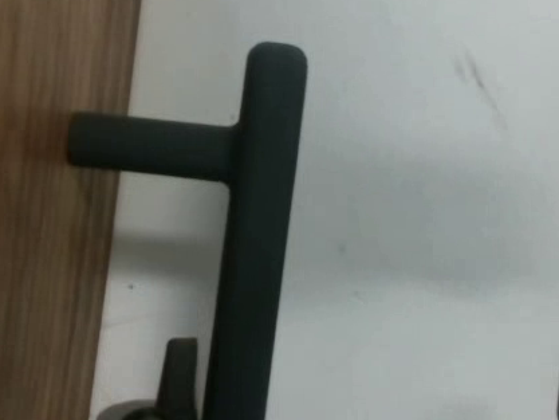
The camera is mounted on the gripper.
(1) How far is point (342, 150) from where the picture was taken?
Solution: 264 mm, roughly.
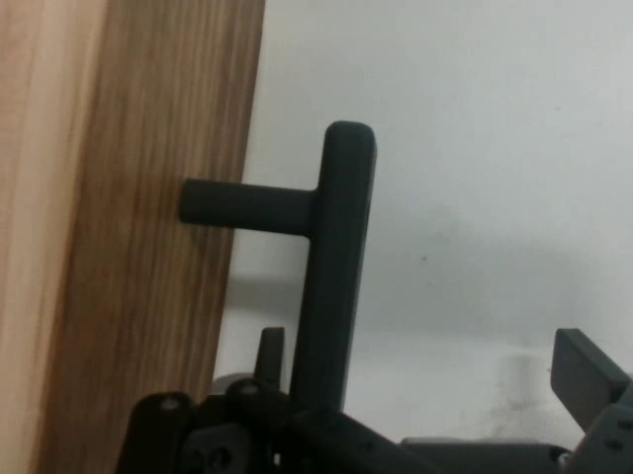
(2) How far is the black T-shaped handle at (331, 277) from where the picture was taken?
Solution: 152 mm, roughly.
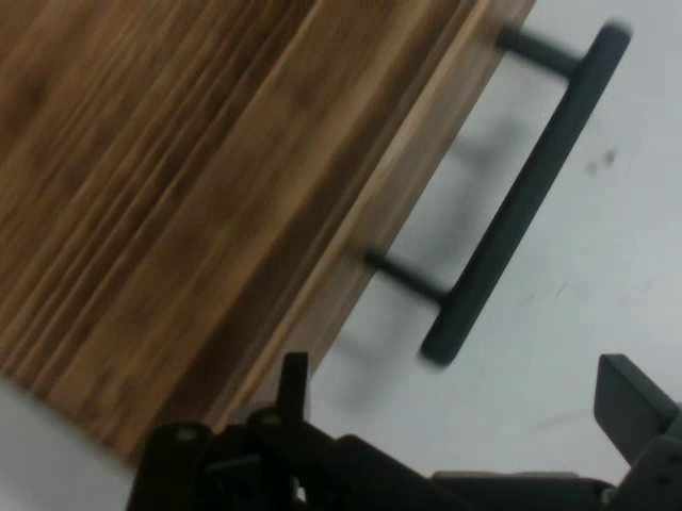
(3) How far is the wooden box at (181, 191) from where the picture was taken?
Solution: 239 mm, roughly.
